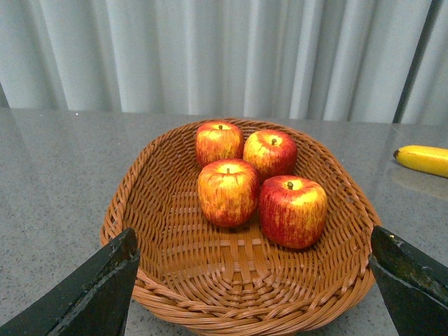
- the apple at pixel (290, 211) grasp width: 6.4 centimetres.
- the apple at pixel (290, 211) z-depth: 25.1 centimetres.
